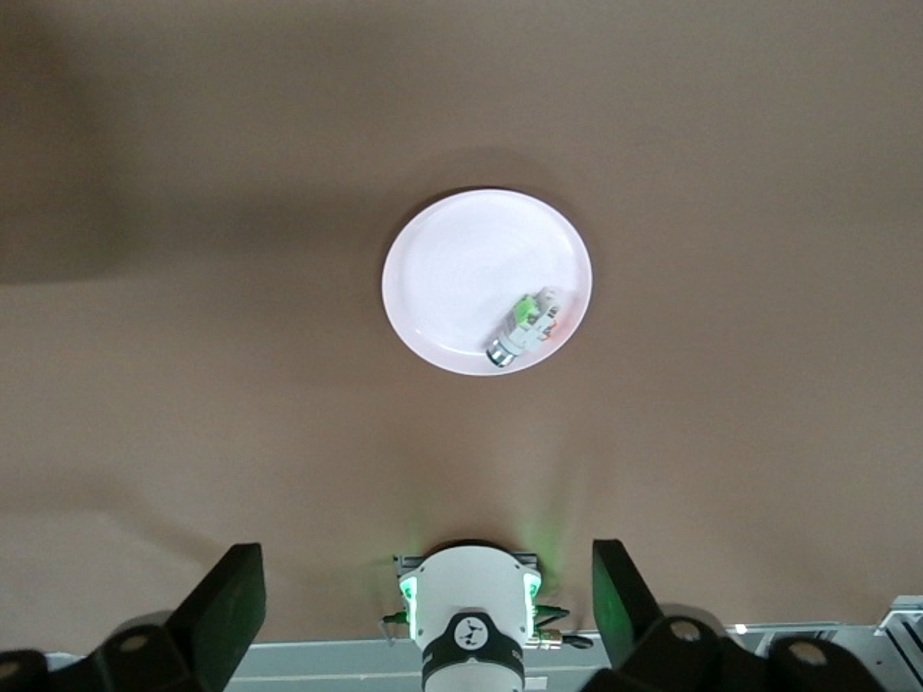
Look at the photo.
For the fingers to line up with the plate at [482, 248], the hand should shift 3.0 cm to the right.
Measured along the approach axis, the fingertips are short of the plate by 33.8 cm.
